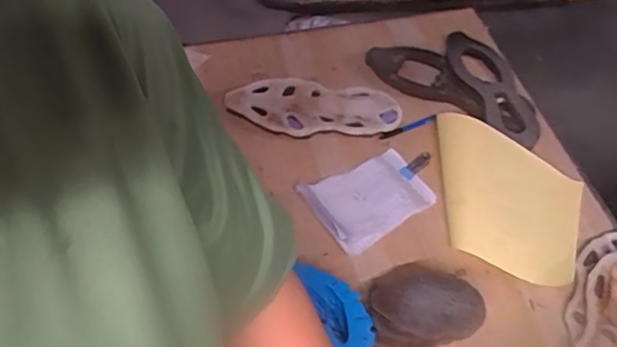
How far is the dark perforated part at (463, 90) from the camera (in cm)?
93.2
